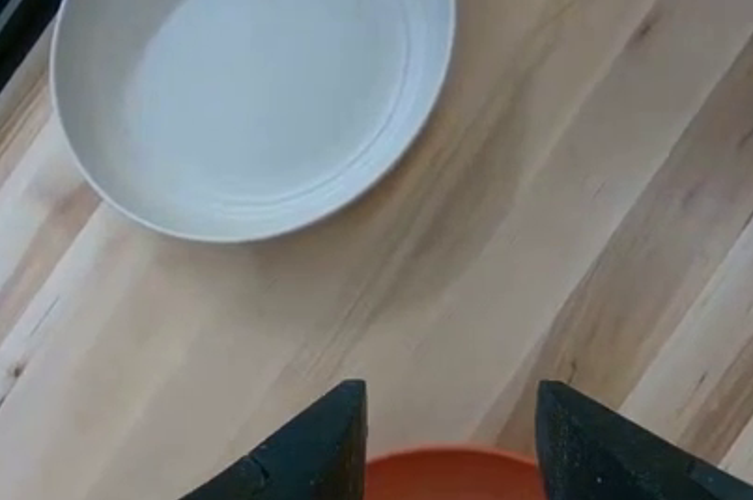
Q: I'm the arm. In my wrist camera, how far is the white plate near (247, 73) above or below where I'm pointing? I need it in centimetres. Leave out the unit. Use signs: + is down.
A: -6.1
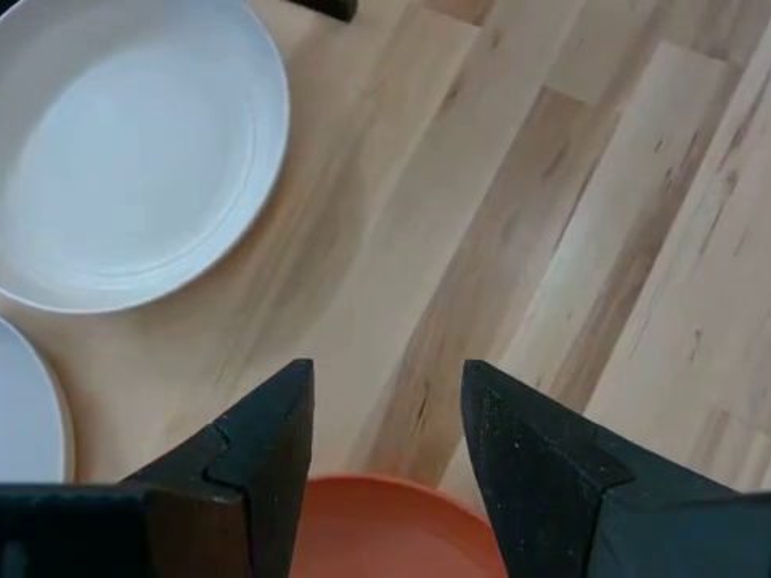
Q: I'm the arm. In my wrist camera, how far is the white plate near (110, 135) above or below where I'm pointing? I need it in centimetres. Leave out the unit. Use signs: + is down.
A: -3.9
